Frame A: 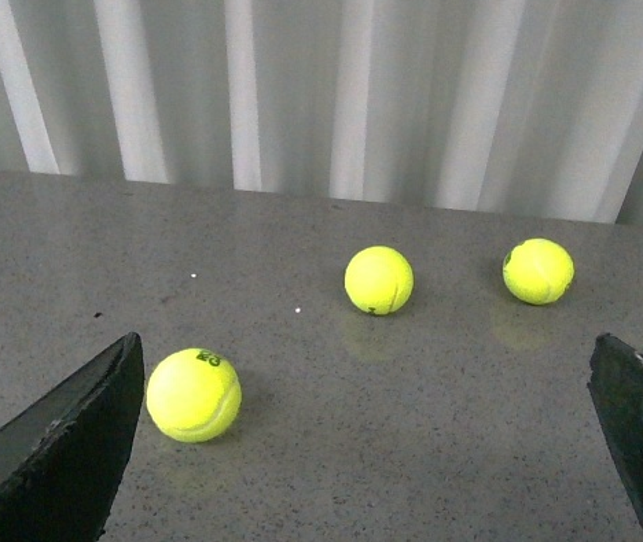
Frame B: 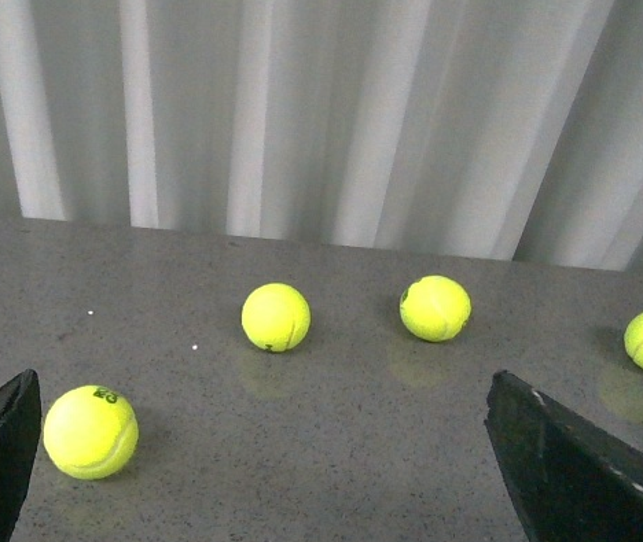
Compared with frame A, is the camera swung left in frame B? no
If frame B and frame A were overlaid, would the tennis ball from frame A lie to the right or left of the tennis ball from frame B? right
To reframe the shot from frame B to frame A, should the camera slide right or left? left
